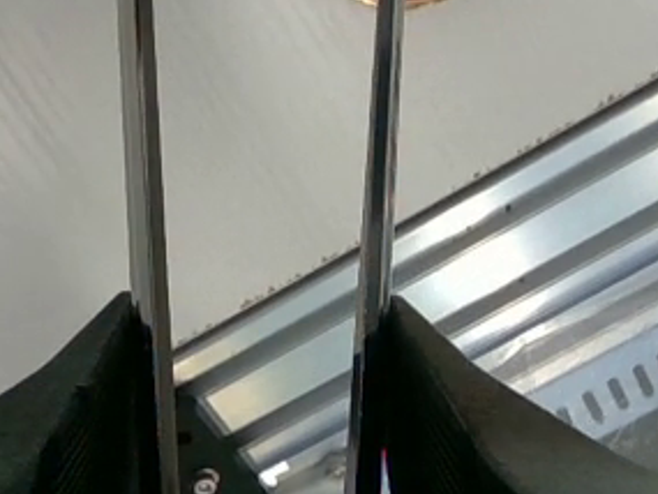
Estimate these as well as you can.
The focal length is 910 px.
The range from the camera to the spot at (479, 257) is 33.0 cm.
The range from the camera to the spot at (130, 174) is 29.1 cm.
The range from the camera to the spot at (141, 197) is 29.7 cm.
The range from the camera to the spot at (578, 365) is 35.9 cm.
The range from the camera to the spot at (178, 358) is 33.1 cm.
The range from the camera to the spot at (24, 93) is 27.7 cm.
